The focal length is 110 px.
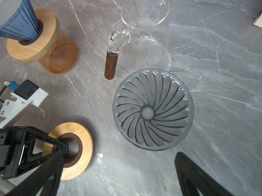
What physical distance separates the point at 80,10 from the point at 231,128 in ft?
1.621

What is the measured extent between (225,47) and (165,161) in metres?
0.261

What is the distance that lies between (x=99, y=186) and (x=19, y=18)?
30.9 cm

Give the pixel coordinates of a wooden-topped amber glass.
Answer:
(59, 57)

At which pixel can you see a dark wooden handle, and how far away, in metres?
(110, 64), 0.202 metres

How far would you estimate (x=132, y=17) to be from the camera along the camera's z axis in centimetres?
31.2

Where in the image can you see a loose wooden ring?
(84, 152)

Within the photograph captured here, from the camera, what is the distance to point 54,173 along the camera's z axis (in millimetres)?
77

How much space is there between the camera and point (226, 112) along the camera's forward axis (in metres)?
0.228

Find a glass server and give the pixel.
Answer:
(146, 16)

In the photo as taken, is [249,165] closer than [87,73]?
Yes

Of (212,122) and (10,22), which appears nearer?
(10,22)

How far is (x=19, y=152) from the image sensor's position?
15.5 cm

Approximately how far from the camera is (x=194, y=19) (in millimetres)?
288

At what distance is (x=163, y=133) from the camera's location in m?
0.168

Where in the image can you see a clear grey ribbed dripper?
(152, 110)

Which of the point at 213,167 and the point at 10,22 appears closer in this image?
the point at 10,22

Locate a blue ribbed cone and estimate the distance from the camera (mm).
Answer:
[14,25], 154 mm

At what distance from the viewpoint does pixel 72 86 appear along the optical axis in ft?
0.907

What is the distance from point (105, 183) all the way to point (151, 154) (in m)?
0.106

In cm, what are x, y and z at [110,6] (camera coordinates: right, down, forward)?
(-6.7, -26.8, 33.3)

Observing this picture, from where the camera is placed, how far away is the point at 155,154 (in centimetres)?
22.1

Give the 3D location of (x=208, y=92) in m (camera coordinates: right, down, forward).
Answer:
(0.156, -0.011, 0.240)
